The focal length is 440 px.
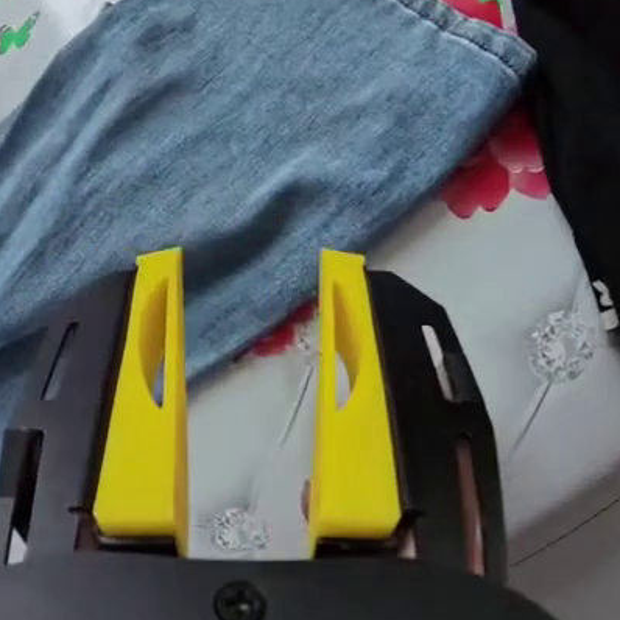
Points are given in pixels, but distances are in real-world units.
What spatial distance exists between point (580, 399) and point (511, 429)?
0.04 meters

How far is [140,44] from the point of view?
10.34 inches

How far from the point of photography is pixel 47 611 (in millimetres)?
42

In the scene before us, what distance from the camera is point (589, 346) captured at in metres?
0.23

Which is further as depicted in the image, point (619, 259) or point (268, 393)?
point (268, 393)

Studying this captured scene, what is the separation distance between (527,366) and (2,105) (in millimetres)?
460

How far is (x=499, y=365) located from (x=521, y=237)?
72 millimetres

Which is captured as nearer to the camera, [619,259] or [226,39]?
[619,259]

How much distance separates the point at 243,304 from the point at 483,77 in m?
0.20

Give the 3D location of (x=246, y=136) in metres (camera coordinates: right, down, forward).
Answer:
(-0.037, -0.108, 0.255)

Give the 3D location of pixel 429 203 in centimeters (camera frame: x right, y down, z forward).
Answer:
(7.0, -6.0, 24.7)

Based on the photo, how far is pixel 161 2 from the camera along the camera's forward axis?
264 mm

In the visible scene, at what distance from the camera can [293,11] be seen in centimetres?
25.4

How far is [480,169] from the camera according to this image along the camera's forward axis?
0.24 m

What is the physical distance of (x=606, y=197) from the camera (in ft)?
0.65

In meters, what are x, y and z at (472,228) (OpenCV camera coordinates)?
(0.095, -0.045, 0.244)

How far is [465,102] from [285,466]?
0.24 metres

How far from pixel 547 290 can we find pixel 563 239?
0.101 feet

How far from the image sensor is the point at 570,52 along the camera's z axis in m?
0.20

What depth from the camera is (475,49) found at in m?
0.23

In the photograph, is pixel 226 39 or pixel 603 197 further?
pixel 226 39
